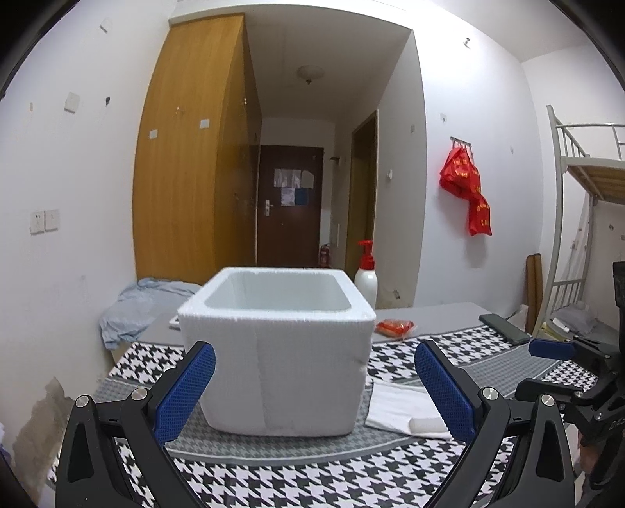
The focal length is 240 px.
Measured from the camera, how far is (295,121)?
341.8 centimetres

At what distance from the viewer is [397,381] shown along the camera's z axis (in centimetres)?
33.7

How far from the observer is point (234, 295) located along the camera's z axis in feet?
1.075

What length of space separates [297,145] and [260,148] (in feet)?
1.987

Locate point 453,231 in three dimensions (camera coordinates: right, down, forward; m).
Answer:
(0.932, -0.269, 1.404)

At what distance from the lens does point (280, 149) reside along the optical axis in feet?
11.519

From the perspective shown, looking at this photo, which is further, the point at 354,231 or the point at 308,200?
the point at 308,200

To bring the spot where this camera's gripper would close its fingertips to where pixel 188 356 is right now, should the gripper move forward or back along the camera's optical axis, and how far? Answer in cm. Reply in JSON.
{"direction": "back", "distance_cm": 4.0}

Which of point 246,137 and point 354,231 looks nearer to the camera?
point 246,137

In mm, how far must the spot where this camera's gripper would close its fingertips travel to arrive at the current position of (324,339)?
67

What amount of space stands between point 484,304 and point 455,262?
56.3cm

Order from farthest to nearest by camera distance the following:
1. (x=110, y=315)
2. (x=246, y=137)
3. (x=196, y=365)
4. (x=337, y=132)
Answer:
(x=337, y=132) → (x=246, y=137) → (x=110, y=315) → (x=196, y=365)

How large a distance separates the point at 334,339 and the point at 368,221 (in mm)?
2456

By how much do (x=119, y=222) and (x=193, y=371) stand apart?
1.486 metres

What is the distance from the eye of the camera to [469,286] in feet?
5.037

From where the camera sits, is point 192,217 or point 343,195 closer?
point 192,217

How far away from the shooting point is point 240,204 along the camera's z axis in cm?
220.1

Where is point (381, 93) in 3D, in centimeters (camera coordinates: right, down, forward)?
(63.6, -169.6, 175.9)

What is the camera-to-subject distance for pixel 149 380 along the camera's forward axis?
0.935 feet

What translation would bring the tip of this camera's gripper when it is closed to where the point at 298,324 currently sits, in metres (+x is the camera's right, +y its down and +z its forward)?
(-0.013, 0.008, 0.059)

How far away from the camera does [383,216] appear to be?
1.968 m

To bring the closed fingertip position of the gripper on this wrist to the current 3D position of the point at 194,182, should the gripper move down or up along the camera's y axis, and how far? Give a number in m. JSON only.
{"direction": "up", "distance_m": 0.558}

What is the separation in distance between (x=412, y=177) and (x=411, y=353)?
140.4cm

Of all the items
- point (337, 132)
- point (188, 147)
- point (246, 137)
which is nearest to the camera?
point (188, 147)

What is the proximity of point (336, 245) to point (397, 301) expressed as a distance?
6.160 feet

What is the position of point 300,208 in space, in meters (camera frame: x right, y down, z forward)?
(-0.214, -1.023, 3.810)

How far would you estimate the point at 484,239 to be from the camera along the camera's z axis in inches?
57.47
